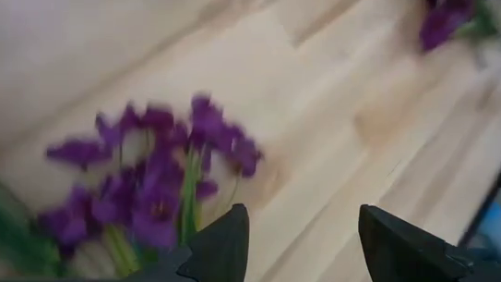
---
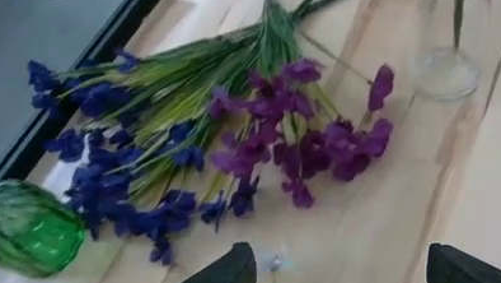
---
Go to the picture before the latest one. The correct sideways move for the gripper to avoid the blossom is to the right.
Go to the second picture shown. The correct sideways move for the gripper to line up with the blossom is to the right.
